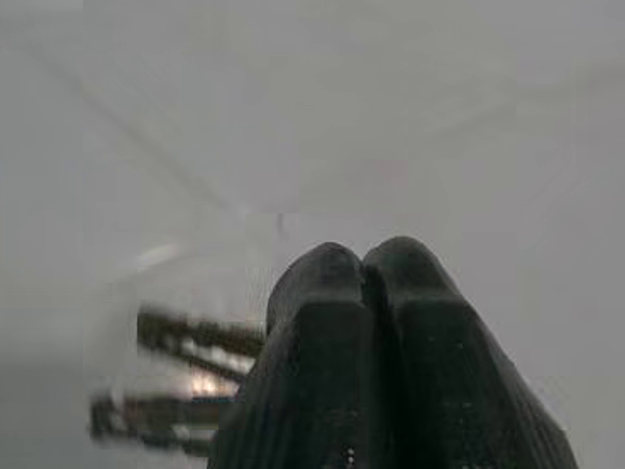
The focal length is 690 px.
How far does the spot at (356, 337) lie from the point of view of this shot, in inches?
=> That's 2.7 in.
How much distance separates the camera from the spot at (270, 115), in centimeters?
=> 18.8 cm from the camera.
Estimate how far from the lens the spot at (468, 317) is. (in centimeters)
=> 7.2 cm.
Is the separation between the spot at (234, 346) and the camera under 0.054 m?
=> no
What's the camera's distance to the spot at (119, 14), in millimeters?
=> It's roughly 214 mm from the lens.
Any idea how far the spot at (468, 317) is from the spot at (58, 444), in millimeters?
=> It's about 72 mm.
